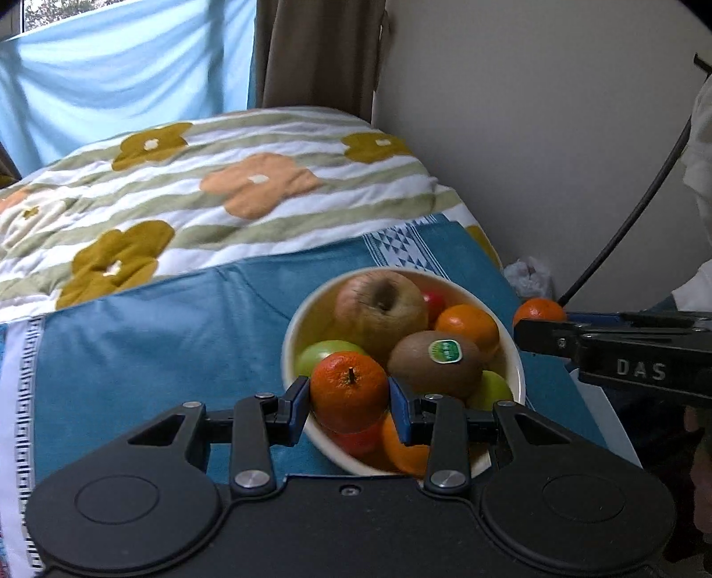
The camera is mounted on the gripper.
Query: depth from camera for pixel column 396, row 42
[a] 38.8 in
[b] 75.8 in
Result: [a] 38.8 in
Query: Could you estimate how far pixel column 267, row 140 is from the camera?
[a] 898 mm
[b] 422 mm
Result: [a] 898 mm
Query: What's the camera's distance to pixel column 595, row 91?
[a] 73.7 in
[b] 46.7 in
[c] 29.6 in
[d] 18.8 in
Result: [d] 18.8 in
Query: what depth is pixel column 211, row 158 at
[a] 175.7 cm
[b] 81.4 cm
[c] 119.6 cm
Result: [b] 81.4 cm
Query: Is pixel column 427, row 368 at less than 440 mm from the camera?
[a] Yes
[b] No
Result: [a] Yes
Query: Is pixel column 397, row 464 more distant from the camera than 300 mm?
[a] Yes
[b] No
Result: [b] No
